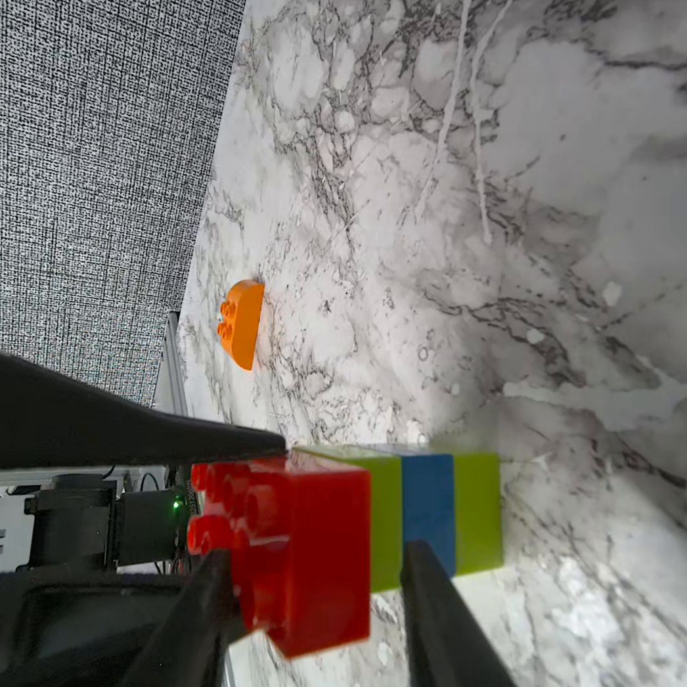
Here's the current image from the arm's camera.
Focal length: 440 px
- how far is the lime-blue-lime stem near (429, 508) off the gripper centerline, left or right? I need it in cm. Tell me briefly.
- Something like 3.1 cm right.
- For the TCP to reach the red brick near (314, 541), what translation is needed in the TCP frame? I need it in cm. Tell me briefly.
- Move 0.0 cm left, 1.1 cm up and 0.1 cm back.
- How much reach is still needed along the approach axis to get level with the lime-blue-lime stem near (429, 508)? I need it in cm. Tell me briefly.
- The lime-blue-lime stem near (429, 508) is 2.5 cm ahead.
